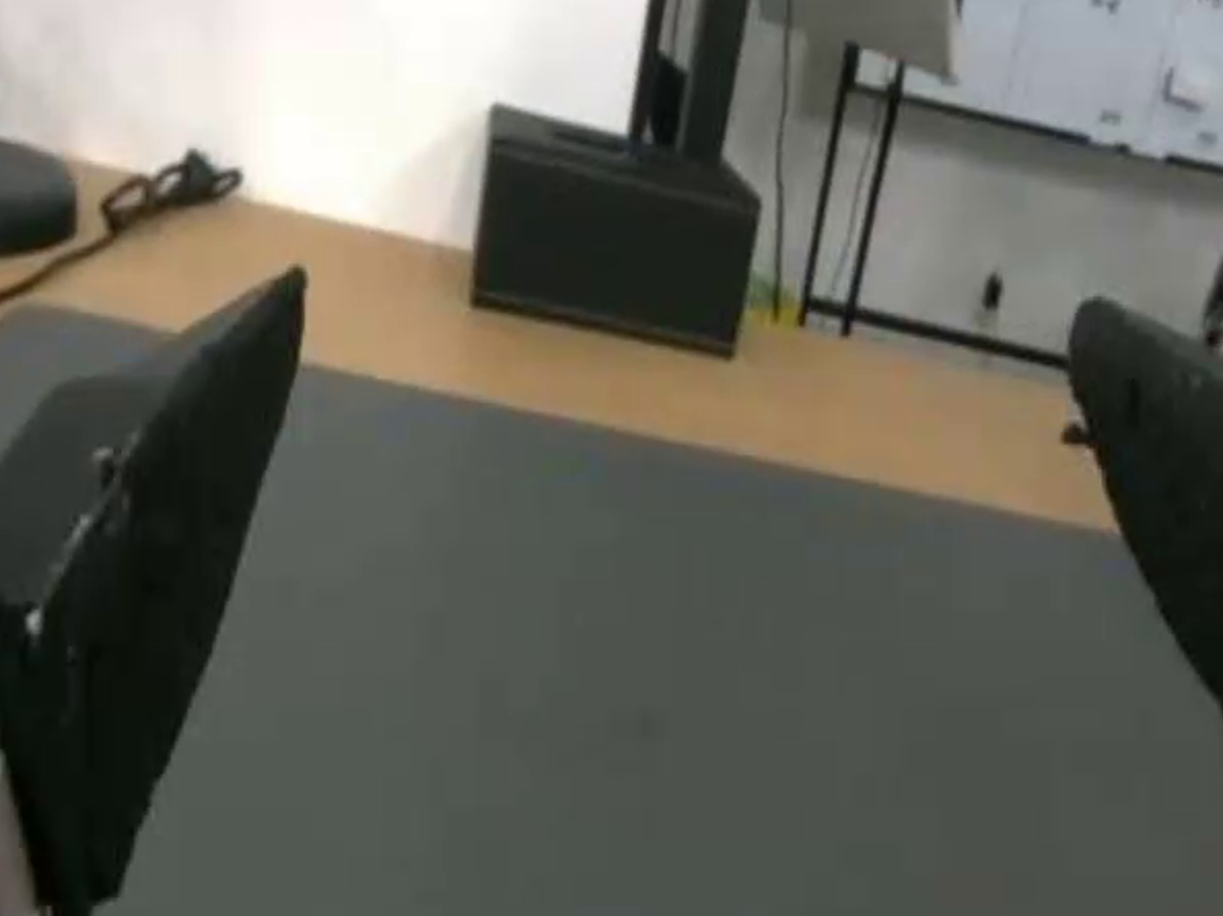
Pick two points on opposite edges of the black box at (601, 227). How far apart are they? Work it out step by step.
Physical size ≈ 19.7 cm
Opposite edges: (481, 204), (749, 257)
Apparent size = √((749 - 481)² + (257 - 204)²) = 273 px
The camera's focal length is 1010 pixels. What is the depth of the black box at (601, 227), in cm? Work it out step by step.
Depth = focal length × physical size / apparent size = 1010 × 19.7 / 273 = 72.9 cm
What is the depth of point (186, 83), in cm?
80.0
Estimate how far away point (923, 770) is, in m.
0.399
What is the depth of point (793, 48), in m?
2.973
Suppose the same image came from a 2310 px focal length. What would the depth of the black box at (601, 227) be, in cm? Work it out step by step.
Depth = focal length × physical size / apparent size = 2310 × 19.7 / 273 = 166.7 cm
